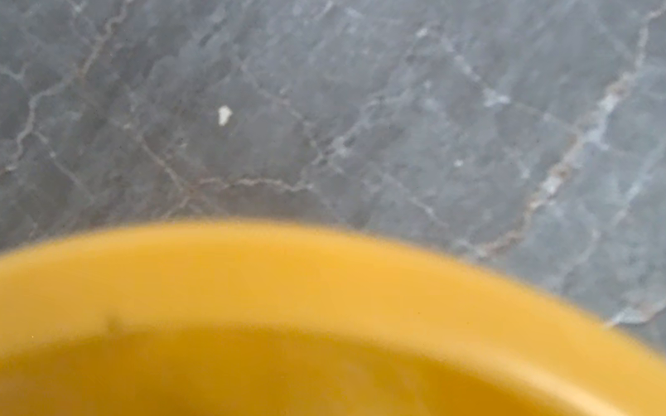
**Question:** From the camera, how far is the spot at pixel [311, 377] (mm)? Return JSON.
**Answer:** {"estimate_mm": 98}

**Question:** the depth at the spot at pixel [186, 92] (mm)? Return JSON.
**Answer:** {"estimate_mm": 94}

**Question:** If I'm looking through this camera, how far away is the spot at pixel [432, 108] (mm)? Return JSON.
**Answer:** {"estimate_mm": 102}

